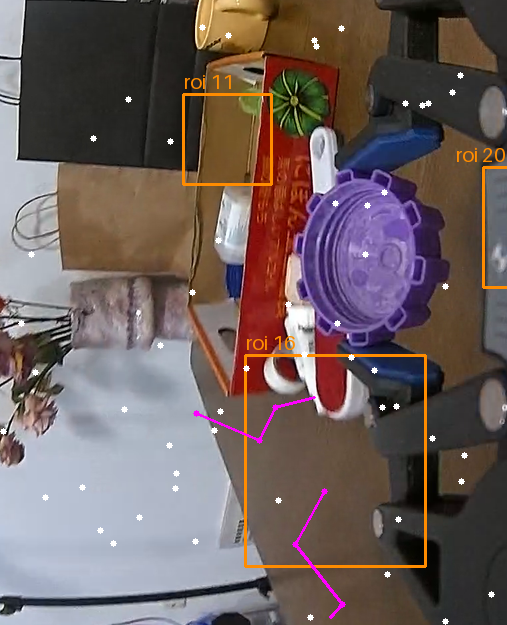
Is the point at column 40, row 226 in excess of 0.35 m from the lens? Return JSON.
{"answer": true}
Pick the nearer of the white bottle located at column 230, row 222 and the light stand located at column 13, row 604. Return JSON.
{"answer": "white bottle"}
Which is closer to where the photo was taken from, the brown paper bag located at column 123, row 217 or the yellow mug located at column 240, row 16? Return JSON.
{"answer": "yellow mug"}
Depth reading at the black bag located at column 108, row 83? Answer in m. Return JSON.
{"answer_m": 0.641}
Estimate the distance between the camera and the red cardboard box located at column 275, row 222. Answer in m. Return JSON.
{"answer_m": 0.431}
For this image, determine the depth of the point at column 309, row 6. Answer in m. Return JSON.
{"answer_m": 0.435}
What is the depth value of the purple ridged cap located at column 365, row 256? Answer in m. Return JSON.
{"answer_m": 0.140}
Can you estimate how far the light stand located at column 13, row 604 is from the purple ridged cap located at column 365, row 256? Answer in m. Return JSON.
{"answer_m": 1.093}
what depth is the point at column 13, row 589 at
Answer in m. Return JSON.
{"answer_m": 1.350}
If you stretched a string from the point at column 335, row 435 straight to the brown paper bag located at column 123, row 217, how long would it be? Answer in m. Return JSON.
{"answer_m": 0.534}
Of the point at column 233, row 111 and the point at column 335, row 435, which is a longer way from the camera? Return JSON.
{"answer": "point at column 233, row 111"}
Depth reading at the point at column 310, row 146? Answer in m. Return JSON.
{"answer_m": 0.403}
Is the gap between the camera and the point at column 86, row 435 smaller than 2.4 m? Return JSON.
{"answer": true}
